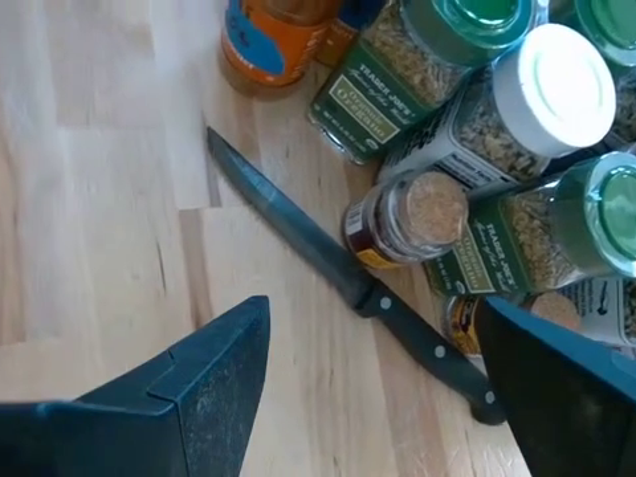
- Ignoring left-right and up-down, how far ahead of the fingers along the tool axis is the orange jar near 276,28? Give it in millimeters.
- 97 mm.
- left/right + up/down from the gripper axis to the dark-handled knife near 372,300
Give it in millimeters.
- Right: 8 mm / down: 48 mm.
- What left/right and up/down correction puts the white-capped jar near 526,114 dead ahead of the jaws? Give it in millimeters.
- Right: 53 mm / up: 45 mm.
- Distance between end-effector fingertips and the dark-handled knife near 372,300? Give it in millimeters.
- 105 mm.
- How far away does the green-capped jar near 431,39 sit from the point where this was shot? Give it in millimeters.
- 142 mm.
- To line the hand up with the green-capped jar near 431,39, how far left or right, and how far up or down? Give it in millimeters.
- Right: 21 mm / up: 68 mm.
